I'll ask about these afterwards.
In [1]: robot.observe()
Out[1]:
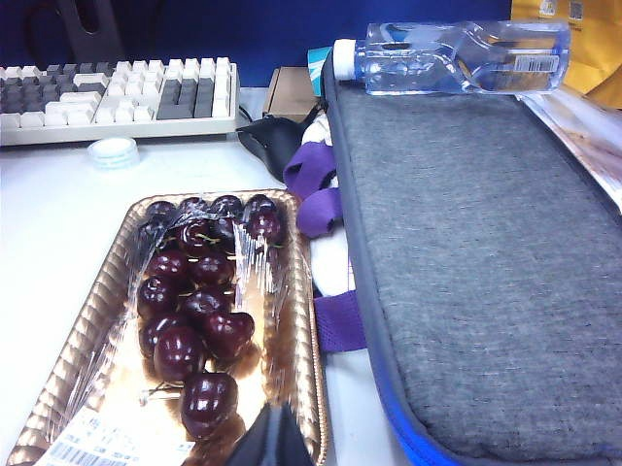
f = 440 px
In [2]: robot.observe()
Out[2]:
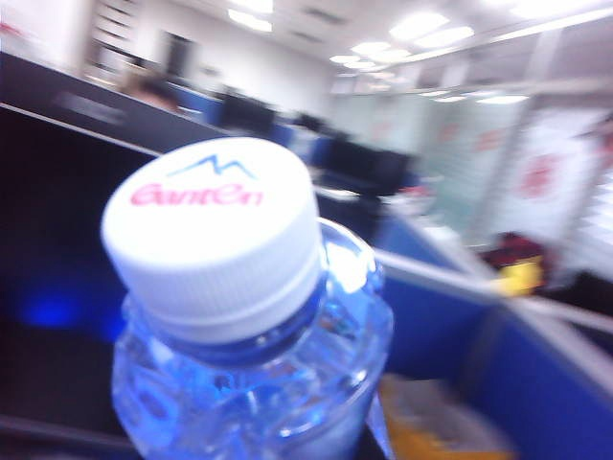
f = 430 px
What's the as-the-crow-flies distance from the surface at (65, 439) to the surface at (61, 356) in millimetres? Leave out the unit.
108
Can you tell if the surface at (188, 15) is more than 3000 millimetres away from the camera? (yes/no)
yes
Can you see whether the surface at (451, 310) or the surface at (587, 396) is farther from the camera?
surface at (451, 310)
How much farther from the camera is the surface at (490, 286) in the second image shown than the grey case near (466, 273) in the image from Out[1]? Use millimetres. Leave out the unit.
492
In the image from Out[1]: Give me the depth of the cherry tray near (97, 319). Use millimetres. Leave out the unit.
265
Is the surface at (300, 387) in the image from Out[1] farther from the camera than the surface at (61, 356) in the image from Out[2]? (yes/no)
no
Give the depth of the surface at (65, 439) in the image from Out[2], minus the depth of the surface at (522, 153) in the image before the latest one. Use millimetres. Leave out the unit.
222
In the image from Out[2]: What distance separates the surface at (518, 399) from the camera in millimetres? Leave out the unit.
591
